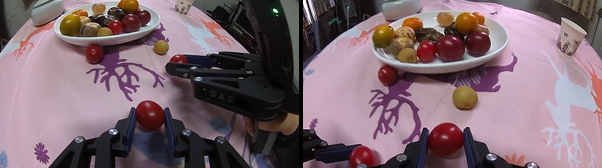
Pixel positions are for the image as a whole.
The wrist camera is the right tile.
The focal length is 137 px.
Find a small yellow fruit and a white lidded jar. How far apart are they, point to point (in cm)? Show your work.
Small yellow fruit: at (465, 97), depth: about 14.3 cm
White lidded jar: at (401, 6), depth: about 33.9 cm
Offset in the image plane: about 32.4 cm
Depth offset = 33.9 - 14.3 = 19.6 cm
Distance = sqrt(offset in the image plane^2 + depth offset^2) = sqrt(32.4^2 + 19.6^2) = 37.9 cm
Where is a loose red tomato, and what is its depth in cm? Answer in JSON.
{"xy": [388, 74], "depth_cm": 17.7}
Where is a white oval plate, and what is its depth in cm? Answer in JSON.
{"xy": [439, 68], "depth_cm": 15.7}
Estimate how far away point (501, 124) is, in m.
0.141
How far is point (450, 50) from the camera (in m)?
0.178
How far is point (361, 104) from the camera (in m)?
0.168
